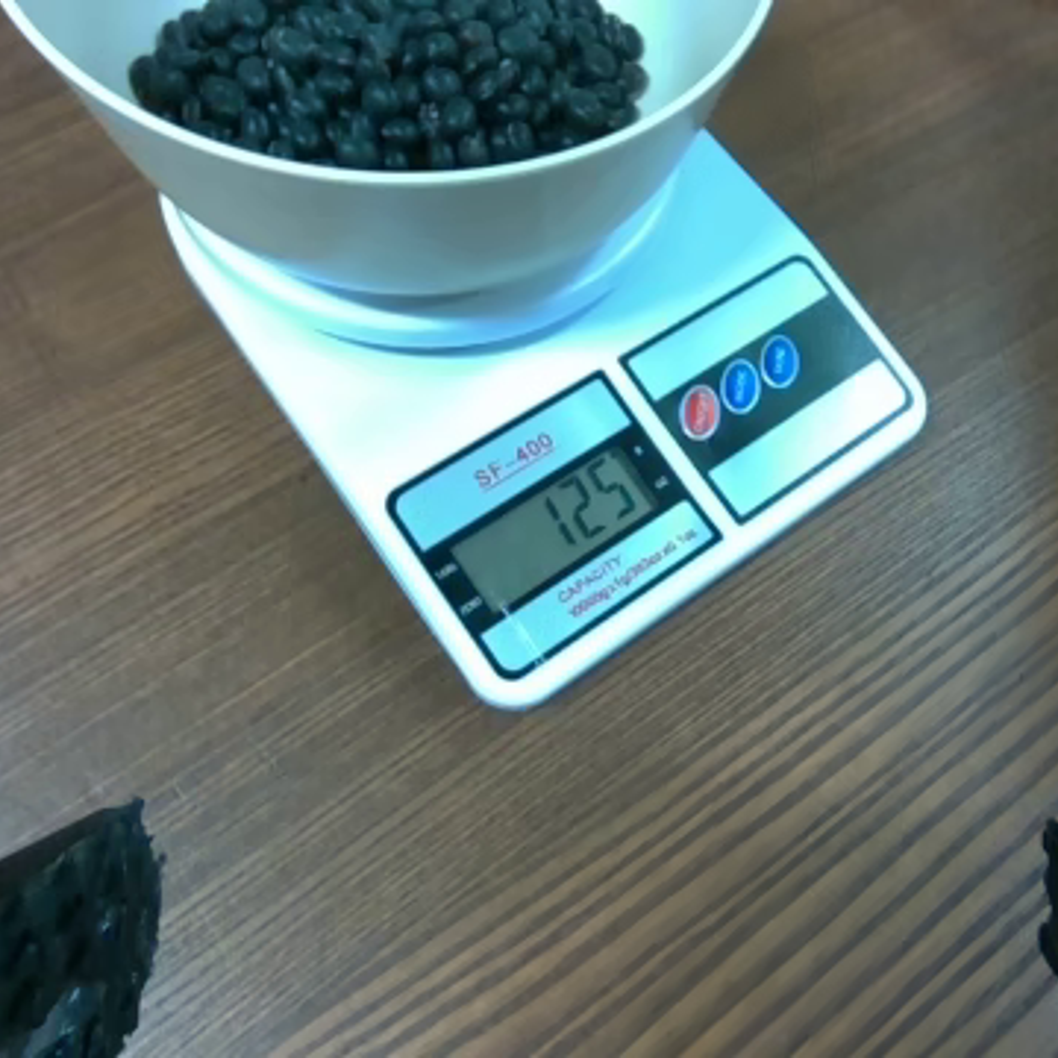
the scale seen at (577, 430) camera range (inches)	10
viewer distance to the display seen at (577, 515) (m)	0.24
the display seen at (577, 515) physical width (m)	0.02
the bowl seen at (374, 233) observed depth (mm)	186
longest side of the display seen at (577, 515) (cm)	5
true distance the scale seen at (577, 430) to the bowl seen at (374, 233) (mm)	79
